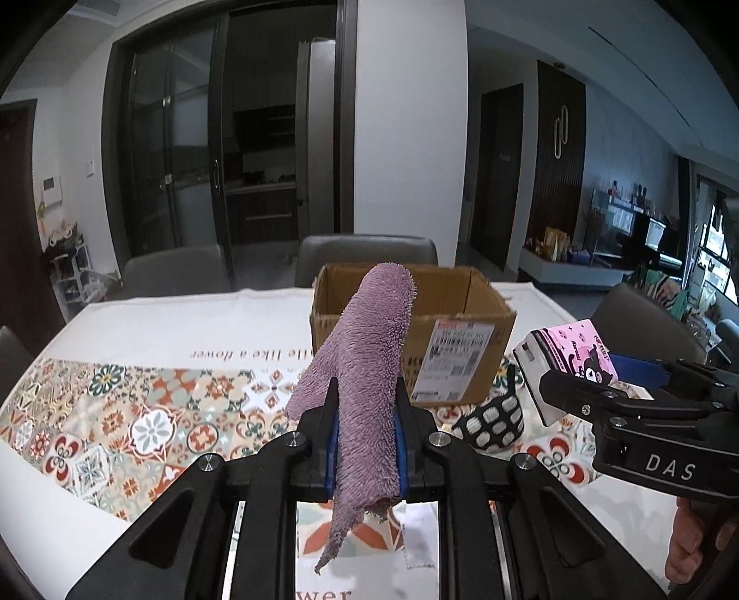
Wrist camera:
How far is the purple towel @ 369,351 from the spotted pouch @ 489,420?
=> Around 0.25 m.
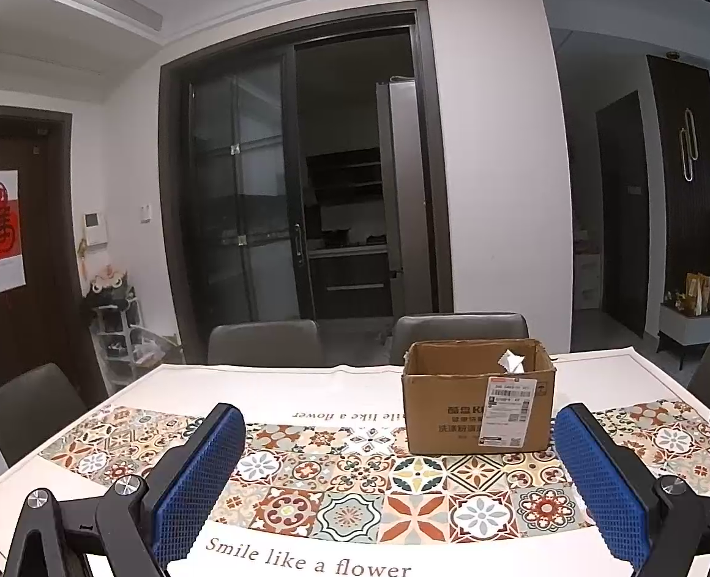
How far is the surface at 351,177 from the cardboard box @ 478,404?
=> Around 3.51 m.
